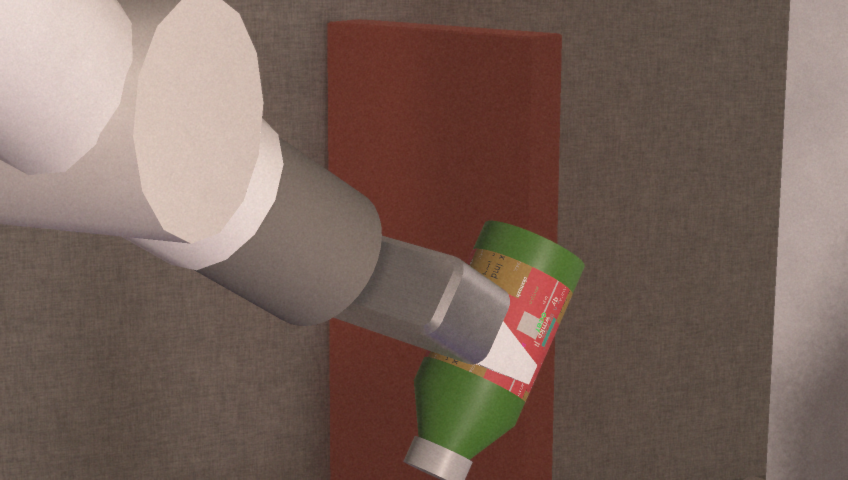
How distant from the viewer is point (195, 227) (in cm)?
59.3

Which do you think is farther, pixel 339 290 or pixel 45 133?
pixel 339 290

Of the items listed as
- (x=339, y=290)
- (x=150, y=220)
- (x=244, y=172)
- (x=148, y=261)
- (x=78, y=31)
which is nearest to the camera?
(x=78, y=31)

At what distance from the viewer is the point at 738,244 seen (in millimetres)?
3942

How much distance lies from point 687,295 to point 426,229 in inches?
34.79

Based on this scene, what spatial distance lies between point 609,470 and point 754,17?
3.625 ft

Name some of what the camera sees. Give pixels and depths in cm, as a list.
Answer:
- bottle [477, 392]: 76.9 cm

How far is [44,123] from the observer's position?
53.0cm

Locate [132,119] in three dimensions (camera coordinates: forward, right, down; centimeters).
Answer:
(55.1, -9.6, -4.0)

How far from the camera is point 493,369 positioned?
2.430 feet

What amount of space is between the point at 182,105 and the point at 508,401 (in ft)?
0.863

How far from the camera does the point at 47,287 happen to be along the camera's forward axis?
10.932ft

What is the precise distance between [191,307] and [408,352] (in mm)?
465

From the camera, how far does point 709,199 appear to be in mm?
3886

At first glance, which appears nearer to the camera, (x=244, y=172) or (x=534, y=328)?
(x=244, y=172)

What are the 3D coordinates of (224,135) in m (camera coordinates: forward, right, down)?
(0.606, -0.072, -0.038)

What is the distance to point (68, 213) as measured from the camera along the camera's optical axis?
58.5 centimetres

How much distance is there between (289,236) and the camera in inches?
25.58
